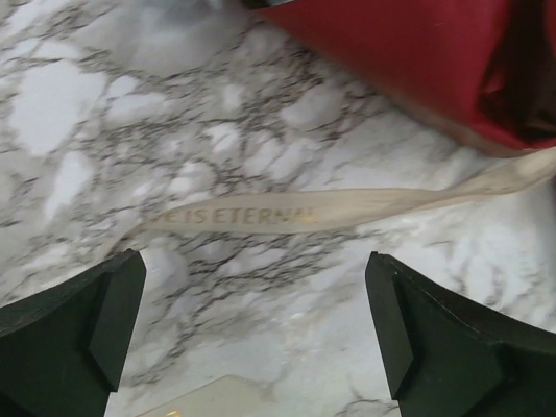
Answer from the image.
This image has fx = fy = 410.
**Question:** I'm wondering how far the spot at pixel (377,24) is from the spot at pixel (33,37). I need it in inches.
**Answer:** Around 7.2 in

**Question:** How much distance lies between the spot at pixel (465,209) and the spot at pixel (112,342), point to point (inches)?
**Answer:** Around 8.7 in

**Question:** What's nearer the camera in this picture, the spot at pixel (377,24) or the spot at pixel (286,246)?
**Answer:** The spot at pixel (377,24)

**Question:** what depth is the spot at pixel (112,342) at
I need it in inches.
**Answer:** Around 4.7 in

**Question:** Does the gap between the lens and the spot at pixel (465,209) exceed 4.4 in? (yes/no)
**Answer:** Yes

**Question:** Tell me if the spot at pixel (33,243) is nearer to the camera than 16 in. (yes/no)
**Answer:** Yes

